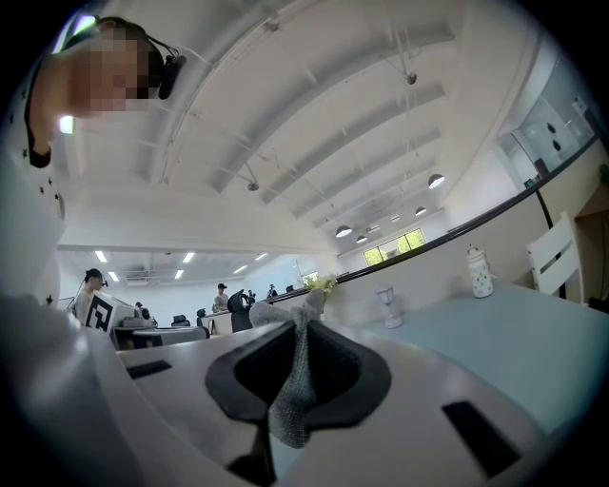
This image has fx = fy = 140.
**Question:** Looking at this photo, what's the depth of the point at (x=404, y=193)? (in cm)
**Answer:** 494.5 centimetres

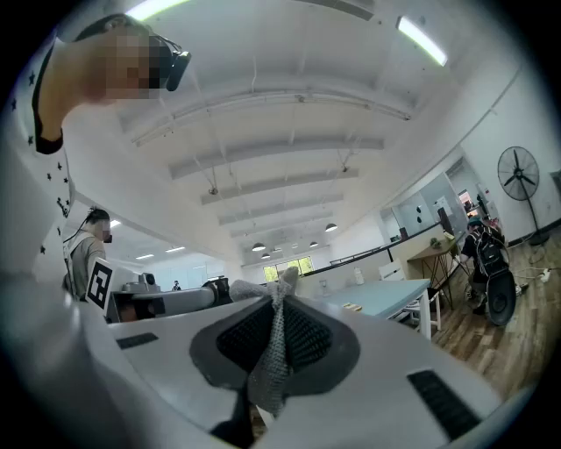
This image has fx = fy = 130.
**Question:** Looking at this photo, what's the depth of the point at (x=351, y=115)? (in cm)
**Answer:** 210.6 centimetres

